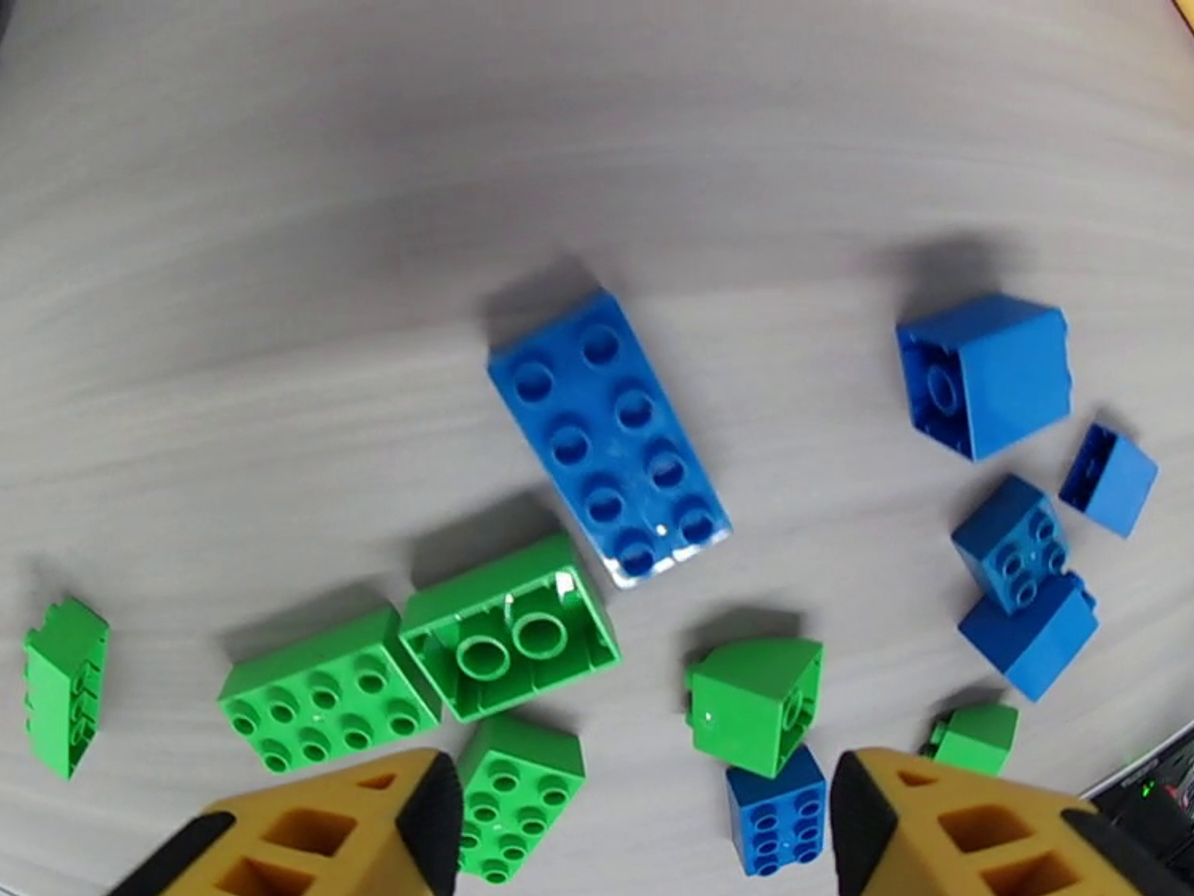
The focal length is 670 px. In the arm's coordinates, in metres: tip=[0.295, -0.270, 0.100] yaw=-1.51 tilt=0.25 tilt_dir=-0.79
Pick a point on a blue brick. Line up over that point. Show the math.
Blue brick: at (584, 396)
Going straight down, the gripper lands at: (578, 583)
Error right in the image ≈ 0.002 m
Error up in the image ≈ 0.044 m
Image right, in the arm's axes = (cos(yaw), sin(yaw)) = (cos(-1.51), sin(-1.51)) = (0.061, -0.998)
Image up, in the arm's axes = (-sin(yaw), cos(yaw)) = (0.998, 0.061)
Move = error right × image right + error up × image up = 0.002 × (0.061, -0.998) + 0.044 × (0.998, 0.061) = (0.044, 0.001) m
New position = tip + move = (0.295, -0.270) + (0.044, 0.001) = (0.339, -0.269) m
Distance to move = √(0.044² + 0.001²) = 0.044 m
Lined up before moving (within 0.02 m)? 0.044 ≥ 0.02, so no
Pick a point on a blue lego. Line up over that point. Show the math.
Blue lego: at (1111, 475)
Going straight down, the gripper lands at: (578, 583)
Error right in the image ≈ 0.185 m
Error up in the image ≈ 0.015 m
Image right, in the arm's axes = (cos(yaw), sin(yaw)) = (cos(-1.51), sin(-1.51)) = (0.061, -0.998)
Image up, in the arm's axes = (-sin(yaw), cos(yaw)) = (0.998, 0.061)
Move = error right × image right + error up × image up = 0.185 × (0.061, -0.998) + 0.015 × (0.998, 0.061) = (0.026, -0.184) m
New position = tip + move = (0.295, -0.270) + (0.026, -0.184) = (0.321, -0.454) m
Distance to move = √(0.026² + (-0.184)²) = 0.186 m
Lined up before moving (within 0.02 m)? 0.186 ≥ 0.02, so no
